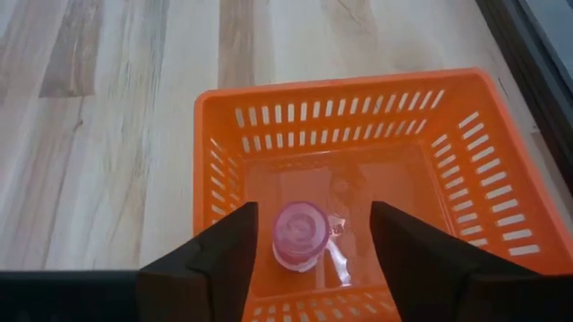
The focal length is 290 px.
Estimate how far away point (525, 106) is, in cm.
21.2
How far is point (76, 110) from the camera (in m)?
0.207
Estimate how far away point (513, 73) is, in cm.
22.2
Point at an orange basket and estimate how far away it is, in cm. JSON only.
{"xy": [405, 139], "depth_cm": 19.3}
